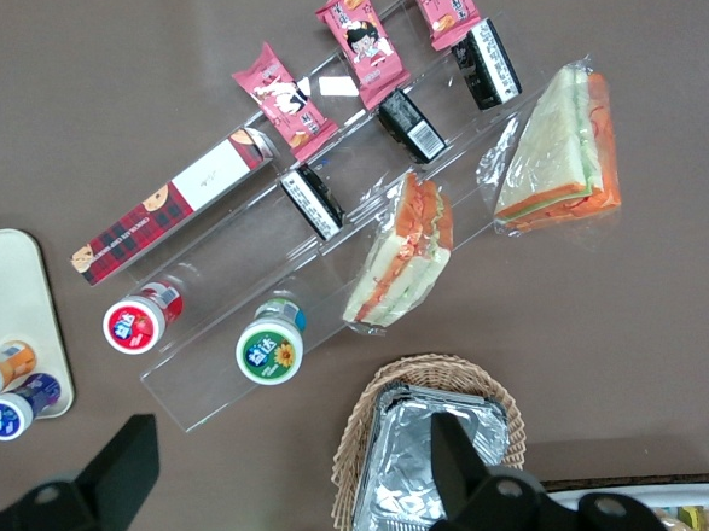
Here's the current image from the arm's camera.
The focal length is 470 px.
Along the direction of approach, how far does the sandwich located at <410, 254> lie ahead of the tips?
roughly 0.197 m
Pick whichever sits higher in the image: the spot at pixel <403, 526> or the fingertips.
the fingertips
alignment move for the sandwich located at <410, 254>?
right 0.070 m / up 0.031 m
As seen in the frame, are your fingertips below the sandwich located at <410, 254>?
yes
